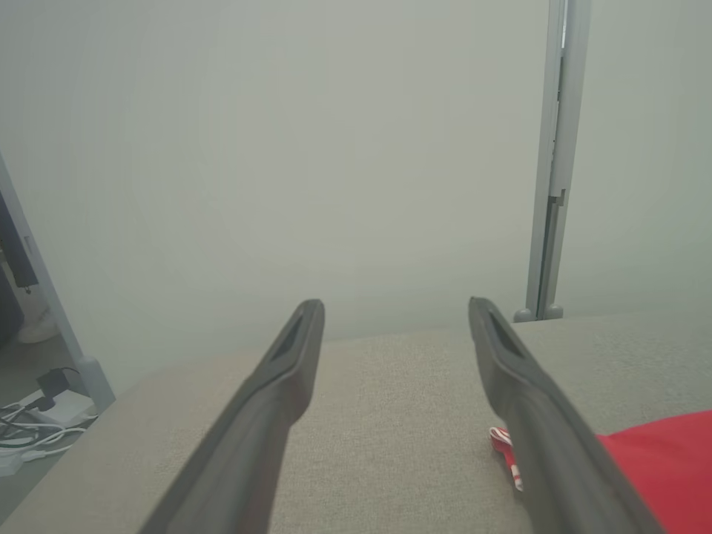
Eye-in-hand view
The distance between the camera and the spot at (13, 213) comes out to 70.8 centimeters.
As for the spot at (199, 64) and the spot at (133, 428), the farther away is the spot at (199, 64).
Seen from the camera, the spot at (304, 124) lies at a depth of 67.0 centimeters.
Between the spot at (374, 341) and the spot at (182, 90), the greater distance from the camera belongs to the spot at (182, 90).
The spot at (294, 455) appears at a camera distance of 32.2 centimeters.
